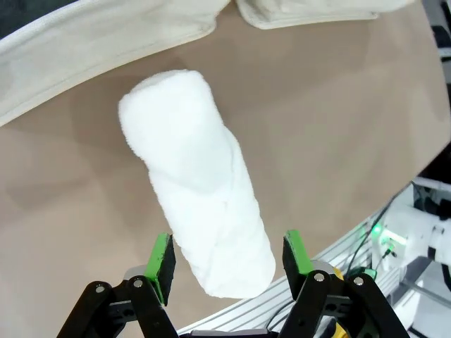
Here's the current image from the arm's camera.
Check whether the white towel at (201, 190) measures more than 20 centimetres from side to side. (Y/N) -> N
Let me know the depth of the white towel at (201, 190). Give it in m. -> 0.195 metres
